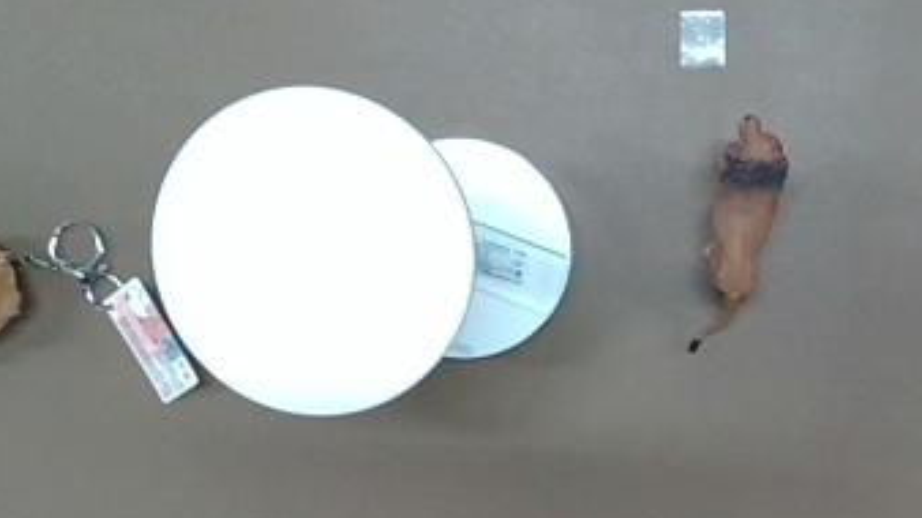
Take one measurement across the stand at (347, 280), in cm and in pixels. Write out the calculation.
Real span ≈ 11.0 cm
Edges: (301, 412), (403, 121)
Apparent span = sqrt((403 - 301)^2 + (412 - 121)^2) = 308 px
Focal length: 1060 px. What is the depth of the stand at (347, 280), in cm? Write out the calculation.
Distance from the camera = focal length * real span / apparent span = 1060 * 11.0 / 308 = 37.9 cm
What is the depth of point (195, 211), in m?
0.371
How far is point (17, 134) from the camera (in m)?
0.584
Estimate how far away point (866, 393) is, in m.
0.606
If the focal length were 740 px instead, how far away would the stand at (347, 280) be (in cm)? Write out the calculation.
Distance from the camera = focal length * real span / apparent span = 740 * 11.0 / 308 = 26.4 cm
